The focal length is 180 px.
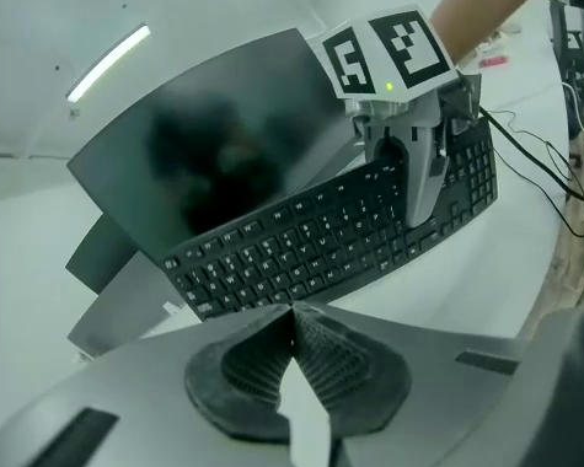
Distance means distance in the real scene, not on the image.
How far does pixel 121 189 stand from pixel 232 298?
0.937ft

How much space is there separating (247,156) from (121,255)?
2.454 ft

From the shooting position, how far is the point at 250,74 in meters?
0.31

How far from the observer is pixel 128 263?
510mm

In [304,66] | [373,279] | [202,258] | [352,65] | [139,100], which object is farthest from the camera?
[304,66]

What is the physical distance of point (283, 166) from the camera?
0.40 meters

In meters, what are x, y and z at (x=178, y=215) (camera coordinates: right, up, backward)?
(-0.211, 0.030, -0.313)

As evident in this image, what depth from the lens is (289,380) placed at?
240mm

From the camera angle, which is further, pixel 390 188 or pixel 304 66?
pixel 304 66

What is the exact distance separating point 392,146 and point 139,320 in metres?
0.95

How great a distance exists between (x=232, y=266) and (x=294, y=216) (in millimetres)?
73

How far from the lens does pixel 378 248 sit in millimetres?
183

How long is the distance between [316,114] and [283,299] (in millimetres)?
436

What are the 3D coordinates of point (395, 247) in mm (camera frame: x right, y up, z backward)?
(110, -17, -185)

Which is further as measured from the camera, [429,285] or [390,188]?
[429,285]

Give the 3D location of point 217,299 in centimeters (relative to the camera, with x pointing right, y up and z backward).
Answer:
(-7.5, -6.8, -17.8)

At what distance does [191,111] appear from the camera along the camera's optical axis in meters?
0.28

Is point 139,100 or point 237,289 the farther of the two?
point 139,100

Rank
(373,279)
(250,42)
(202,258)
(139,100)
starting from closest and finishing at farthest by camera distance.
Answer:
(202,258), (373,279), (139,100), (250,42)

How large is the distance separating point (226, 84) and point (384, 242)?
39.8 centimetres

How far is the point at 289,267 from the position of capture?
0.18 m

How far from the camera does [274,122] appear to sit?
14.29 inches

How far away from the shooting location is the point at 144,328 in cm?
61.9
